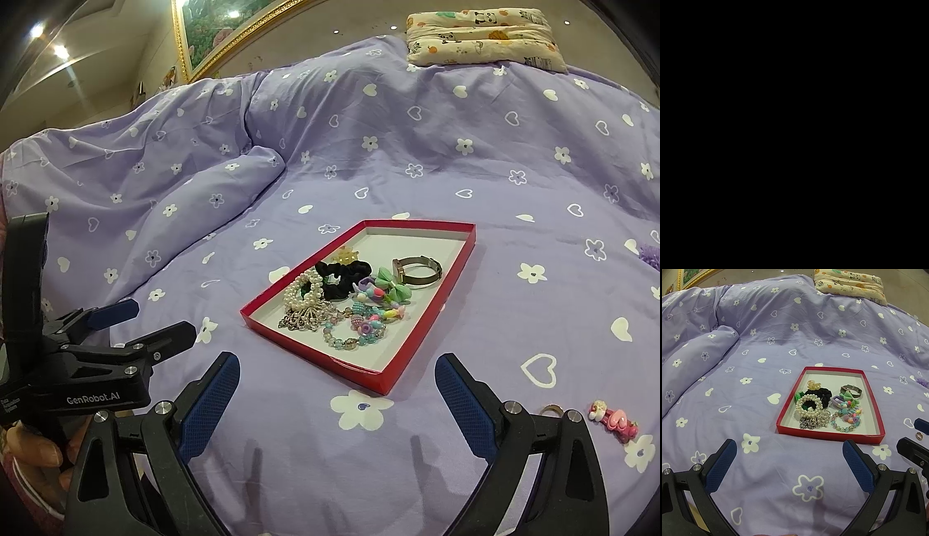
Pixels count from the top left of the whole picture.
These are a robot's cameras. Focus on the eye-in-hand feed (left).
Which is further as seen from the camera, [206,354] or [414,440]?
[206,354]

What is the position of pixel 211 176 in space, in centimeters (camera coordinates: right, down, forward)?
(-37.6, -32.6, 66.5)

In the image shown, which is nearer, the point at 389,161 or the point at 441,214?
the point at 441,214

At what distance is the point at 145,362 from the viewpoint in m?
0.102

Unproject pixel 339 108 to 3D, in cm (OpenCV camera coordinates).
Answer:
(1.2, -48.5, 58.3)

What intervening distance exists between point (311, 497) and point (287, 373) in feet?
0.381

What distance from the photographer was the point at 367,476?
0.400ft

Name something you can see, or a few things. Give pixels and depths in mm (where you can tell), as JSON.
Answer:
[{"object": "purple scrunchie", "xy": [650, 254]}, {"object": "pink hair clip", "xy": [614, 420]}, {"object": "red-rimmed tray", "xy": [433, 313], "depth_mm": 230}, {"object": "small ring", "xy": [550, 408]}, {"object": "patterned pillow", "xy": [483, 36]}]

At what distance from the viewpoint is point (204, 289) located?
41.0cm

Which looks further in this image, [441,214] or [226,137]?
[226,137]

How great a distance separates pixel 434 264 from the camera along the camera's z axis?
0.307 m

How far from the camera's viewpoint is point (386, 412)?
15.8 centimetres

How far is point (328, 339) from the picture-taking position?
0.254 meters

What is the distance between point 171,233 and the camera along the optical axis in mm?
563

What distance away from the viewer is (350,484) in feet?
0.391

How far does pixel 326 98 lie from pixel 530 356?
29.53 inches

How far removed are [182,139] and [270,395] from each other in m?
0.918

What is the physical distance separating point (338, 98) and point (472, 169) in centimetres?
40.5
